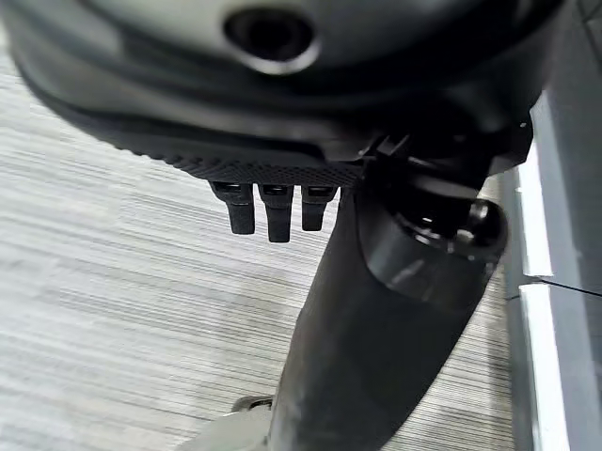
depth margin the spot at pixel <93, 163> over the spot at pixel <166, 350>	11 centimeters
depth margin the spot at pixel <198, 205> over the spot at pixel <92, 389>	15 centimeters
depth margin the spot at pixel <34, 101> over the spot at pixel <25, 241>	12 centimeters
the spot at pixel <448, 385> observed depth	58 centimeters
